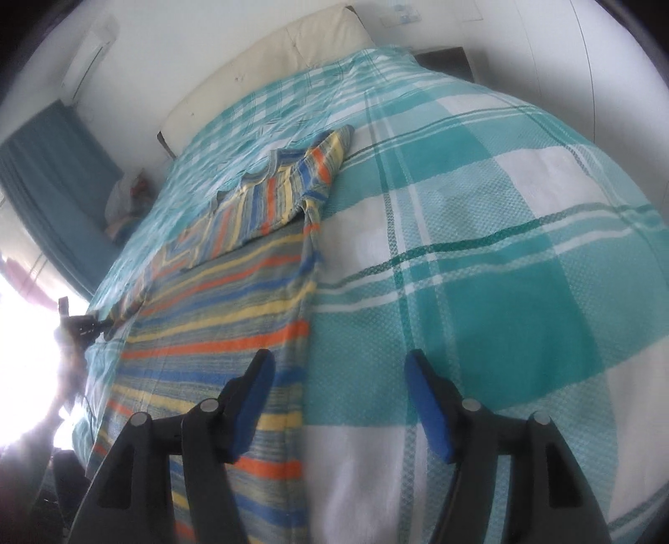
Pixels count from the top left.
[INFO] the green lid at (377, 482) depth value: can't see any green lid
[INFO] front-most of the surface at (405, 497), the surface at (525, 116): the surface at (405, 497)
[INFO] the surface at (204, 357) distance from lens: 192 millimetres
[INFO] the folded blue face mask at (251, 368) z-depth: no folded blue face mask visible
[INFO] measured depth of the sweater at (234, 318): 205 millimetres
